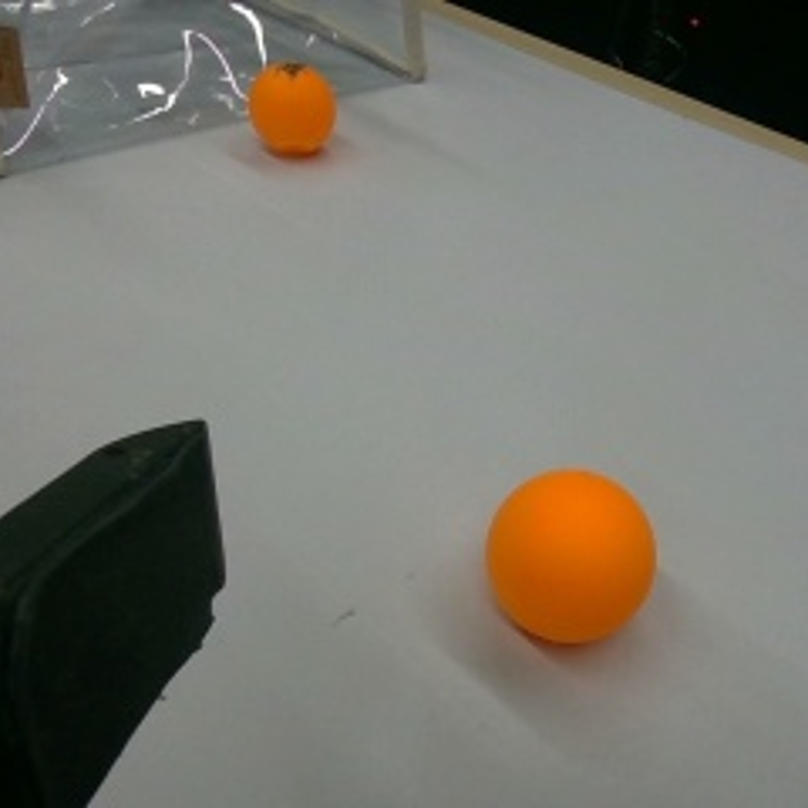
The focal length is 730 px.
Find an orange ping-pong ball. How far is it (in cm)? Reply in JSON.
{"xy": [567, 536], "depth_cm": 15.7}
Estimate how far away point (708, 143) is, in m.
0.431
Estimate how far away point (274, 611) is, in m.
0.176
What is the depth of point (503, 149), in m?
0.387
